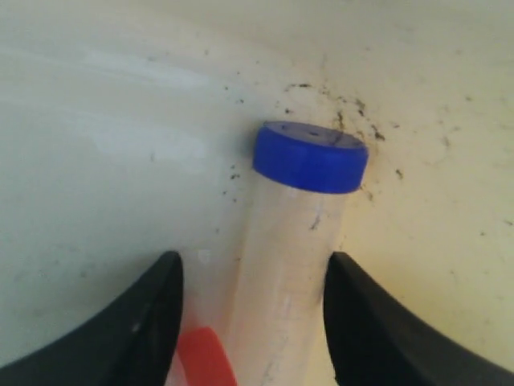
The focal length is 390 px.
sideways and vertical correction to aim the gripper at the glossy blue cap?
Answer: Move the gripper 1.5 cm to the right and 3.8 cm up.
